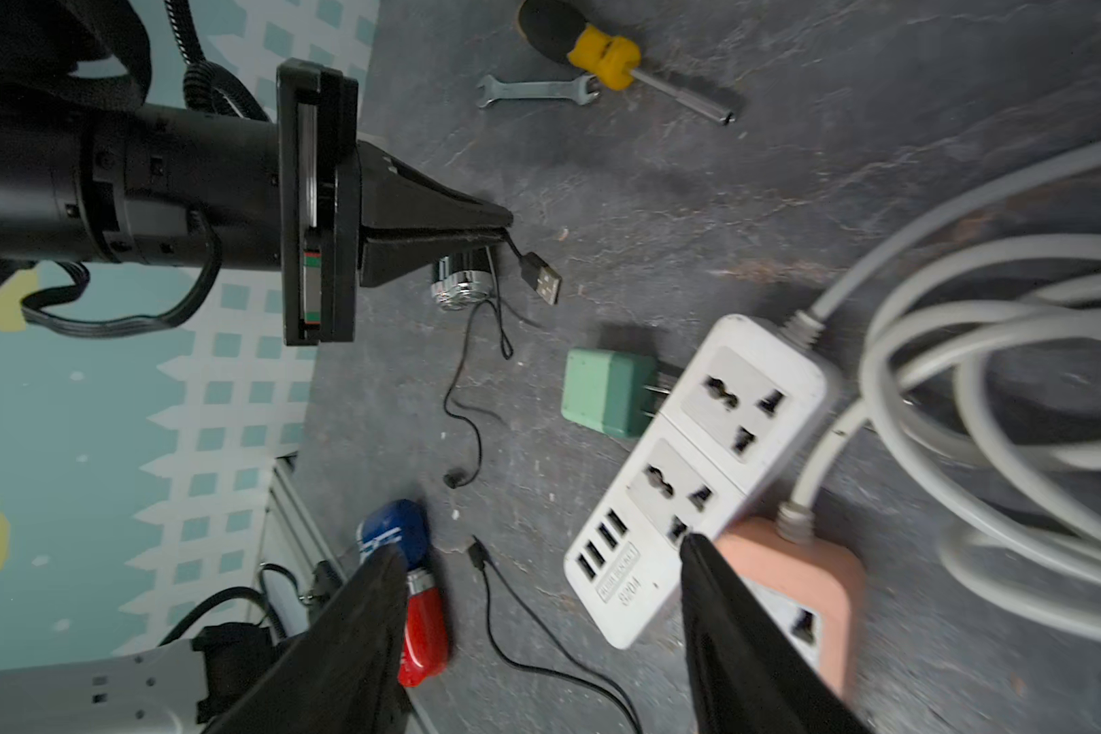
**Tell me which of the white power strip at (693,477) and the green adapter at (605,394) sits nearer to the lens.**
That's the white power strip.

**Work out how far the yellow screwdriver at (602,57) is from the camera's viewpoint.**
The camera is 26.7 cm from the yellow screwdriver at (602,57).

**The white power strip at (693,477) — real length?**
Somewhere around 15.7 cm.

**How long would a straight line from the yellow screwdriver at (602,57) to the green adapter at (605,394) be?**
That's roughly 18.2 cm.

